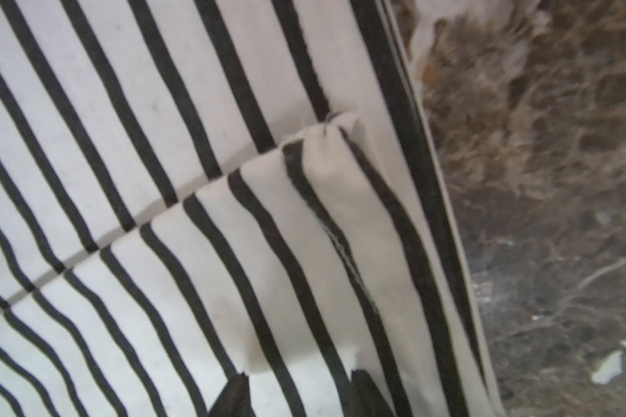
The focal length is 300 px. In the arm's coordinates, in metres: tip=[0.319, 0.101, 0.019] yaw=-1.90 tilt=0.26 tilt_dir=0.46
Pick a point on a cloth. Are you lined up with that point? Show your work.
Cloth: pixel (130, 243)
Spot straight below the gripper: (306, 364)
Error right in the picture ≈ -0.062 m
Error up in the picture ≈ 0.038 m
Picture right, in the arm's axes = (cos(yaw), sin(yaw)) = (cos(-1.90), sin(-1.90)) = (-0.323, -0.946)
Picture up, in the arm's axes = (-sin(yaw), cos(yaw)) = (0.946, -0.323)
Move = error right × picture right + error up × picture up = -0.062 × (-0.323, -0.946) + 0.038 × (0.946, -0.323) = (0.056, 0.046) m
New position = tip + move = (0.319, 0.101) + (0.056, 0.046) = (0.375, 0.147) m
Distance to move = √(0.056² + 0.046²) = 0.072 m
Lined up (within 0.02 m)? 0.072 ≥ 0.02, so no
